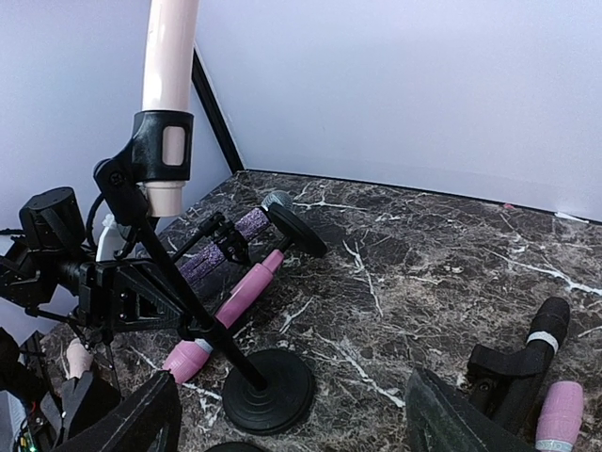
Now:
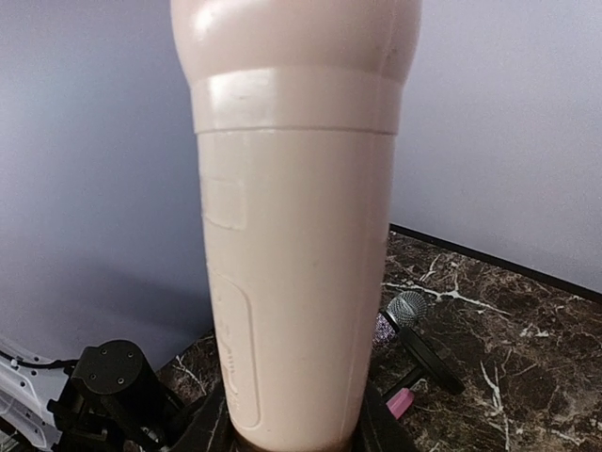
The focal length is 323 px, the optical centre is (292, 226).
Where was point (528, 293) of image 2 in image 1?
[382, 195]
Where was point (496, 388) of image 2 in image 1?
[357, 255]
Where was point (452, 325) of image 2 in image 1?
[319, 221]
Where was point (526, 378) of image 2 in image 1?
[382, 245]
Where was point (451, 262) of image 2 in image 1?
[319, 185]
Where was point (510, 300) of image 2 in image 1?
[367, 201]
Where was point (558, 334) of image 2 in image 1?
[408, 216]
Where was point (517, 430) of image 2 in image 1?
[379, 280]
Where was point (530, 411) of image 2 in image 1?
[389, 266]
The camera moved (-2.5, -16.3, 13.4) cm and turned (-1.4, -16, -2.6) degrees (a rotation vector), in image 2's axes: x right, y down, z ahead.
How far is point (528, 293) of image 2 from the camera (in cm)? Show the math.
Match in image 1: (382, 195)
Lens distortion: too large to triangulate
Estimated depth ≈ 39.3 cm
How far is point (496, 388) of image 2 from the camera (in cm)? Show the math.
Match in image 1: (357, 255)
Lens distortion: too large to triangulate
Estimated depth ≈ 31.4 cm
